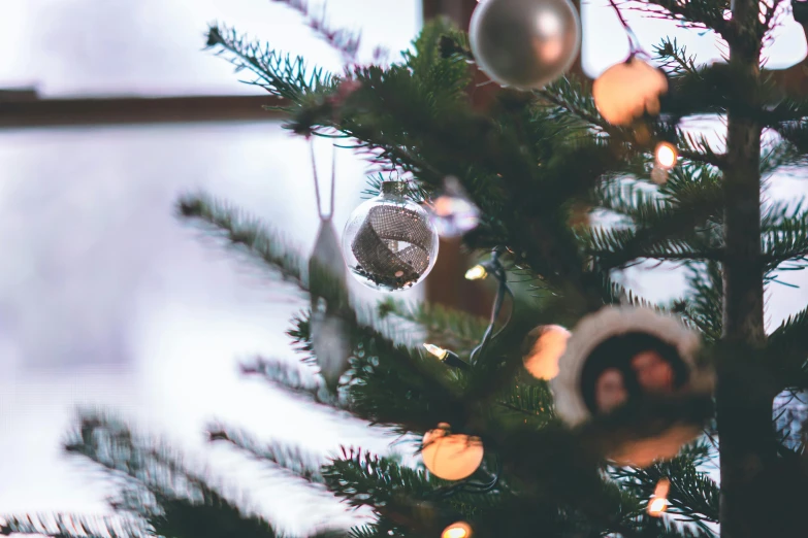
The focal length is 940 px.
Q1. Depth to the wicker ornament seen at (631,373), please.
A1. about 18.4 inches

Q2. Is the clear glass ball ornament seen at (390,241) at less than 43 inches from the camera?
A2. yes

Q3. How far away from the viewer does the spot at (396,268) sit?
A3. about 26.9 inches

